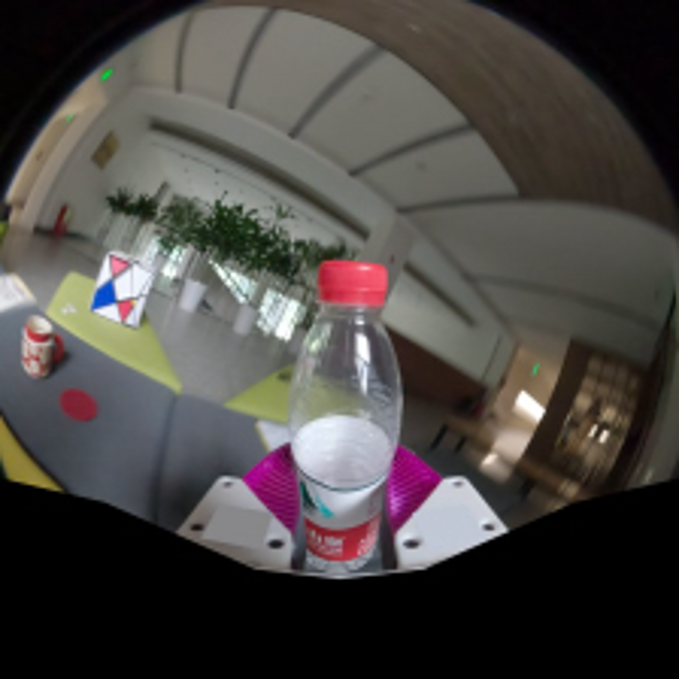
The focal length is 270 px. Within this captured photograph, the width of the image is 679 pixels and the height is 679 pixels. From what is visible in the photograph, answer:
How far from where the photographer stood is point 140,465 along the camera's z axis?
0.281 metres

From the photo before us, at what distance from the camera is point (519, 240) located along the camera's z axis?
3.090 metres

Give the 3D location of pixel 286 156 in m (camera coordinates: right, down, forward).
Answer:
(-0.953, -3.256, 3.835)

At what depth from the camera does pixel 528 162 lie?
5.169 feet

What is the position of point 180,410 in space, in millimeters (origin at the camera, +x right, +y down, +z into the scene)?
(-359, 162, 502)

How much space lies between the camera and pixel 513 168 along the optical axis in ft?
5.954

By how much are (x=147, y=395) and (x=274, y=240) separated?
11.497ft

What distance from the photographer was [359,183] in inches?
157.59

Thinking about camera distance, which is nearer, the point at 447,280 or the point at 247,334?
the point at 247,334

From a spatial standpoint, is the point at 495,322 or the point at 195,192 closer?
the point at 195,192

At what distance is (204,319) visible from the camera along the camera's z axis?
130.75 inches

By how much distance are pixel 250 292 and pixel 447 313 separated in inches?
247.99

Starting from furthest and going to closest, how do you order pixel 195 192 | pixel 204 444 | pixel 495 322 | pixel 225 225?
pixel 495 322 > pixel 195 192 > pixel 225 225 > pixel 204 444

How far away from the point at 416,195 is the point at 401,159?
2.640ft

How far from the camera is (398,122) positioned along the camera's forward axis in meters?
2.208

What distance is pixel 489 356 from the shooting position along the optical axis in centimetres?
811.4

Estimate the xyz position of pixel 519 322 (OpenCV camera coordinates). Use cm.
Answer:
(488.5, -43.0, 598.5)

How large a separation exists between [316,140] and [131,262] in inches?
148.01

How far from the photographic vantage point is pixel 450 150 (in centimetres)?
226.8

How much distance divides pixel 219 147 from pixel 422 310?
7.555 meters

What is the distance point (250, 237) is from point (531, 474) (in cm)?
422.4

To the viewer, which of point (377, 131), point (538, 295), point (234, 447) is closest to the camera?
point (234, 447)

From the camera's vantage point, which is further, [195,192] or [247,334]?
[195,192]
